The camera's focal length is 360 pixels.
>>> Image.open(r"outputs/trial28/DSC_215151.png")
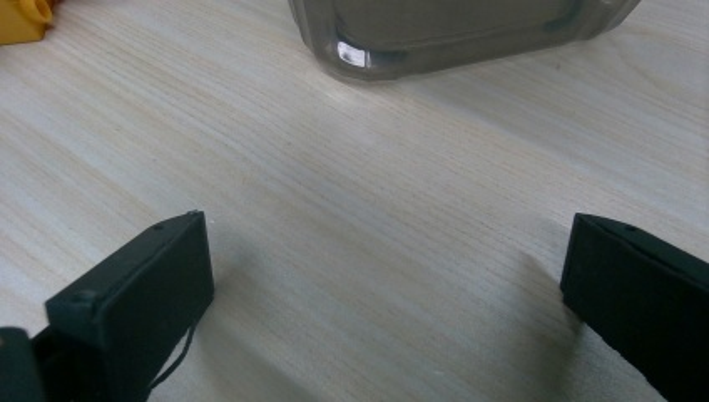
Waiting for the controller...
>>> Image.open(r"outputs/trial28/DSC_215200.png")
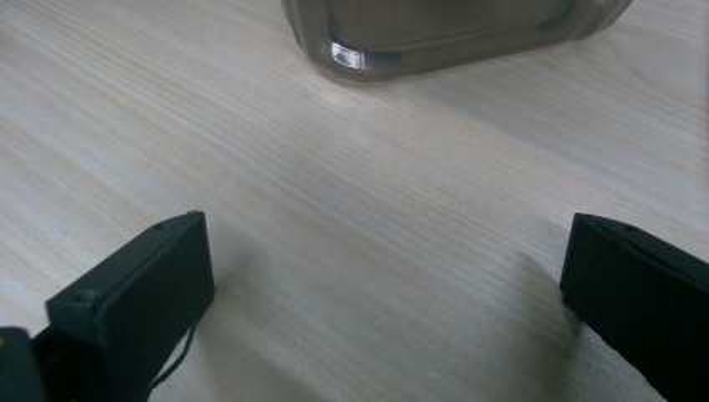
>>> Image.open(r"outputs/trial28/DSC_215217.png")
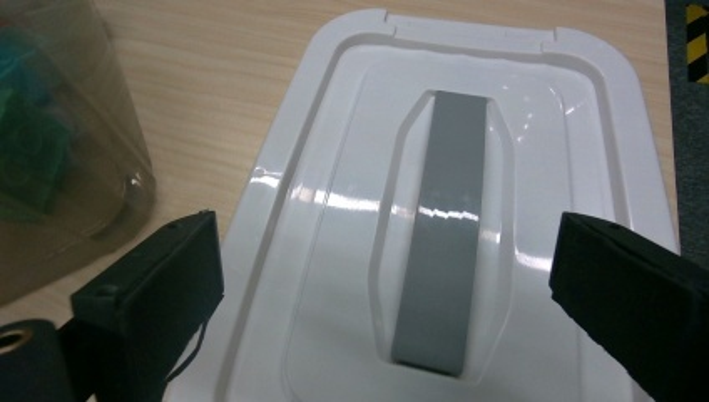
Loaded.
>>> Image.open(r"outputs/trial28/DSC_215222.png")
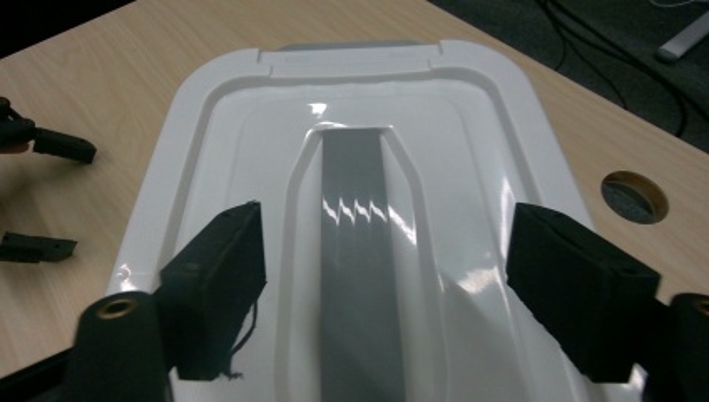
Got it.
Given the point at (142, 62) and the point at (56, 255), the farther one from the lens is the point at (142, 62).
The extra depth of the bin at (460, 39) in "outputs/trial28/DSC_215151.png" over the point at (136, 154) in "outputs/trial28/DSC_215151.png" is 2.2 cm.
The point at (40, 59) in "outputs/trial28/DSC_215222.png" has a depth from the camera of 39.6 cm.
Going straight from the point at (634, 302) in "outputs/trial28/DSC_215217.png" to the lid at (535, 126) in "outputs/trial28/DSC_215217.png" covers 12.3 cm.
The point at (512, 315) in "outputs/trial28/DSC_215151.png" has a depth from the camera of 9.4 cm.
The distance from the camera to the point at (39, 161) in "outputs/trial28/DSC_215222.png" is 32.2 cm.
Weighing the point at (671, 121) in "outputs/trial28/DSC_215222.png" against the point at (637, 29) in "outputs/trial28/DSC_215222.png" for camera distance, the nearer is the point at (671, 121) in "outputs/trial28/DSC_215222.png".
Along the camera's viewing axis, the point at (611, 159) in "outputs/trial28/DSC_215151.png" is 11.5 cm out.
